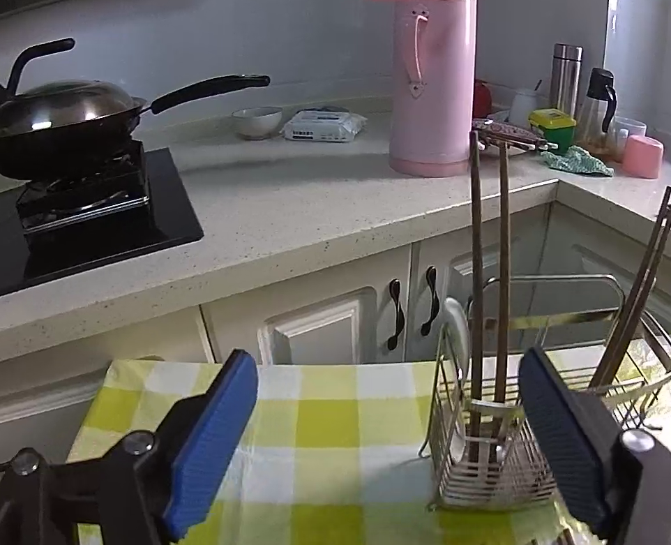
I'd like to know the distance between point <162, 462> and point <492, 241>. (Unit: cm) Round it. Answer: 66 cm
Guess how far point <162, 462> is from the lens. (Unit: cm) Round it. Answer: 8 cm
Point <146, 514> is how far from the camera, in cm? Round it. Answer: 6 cm
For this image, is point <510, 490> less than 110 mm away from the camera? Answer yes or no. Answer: no
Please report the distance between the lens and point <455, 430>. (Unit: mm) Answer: 253 mm
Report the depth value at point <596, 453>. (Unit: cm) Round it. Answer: 7 cm
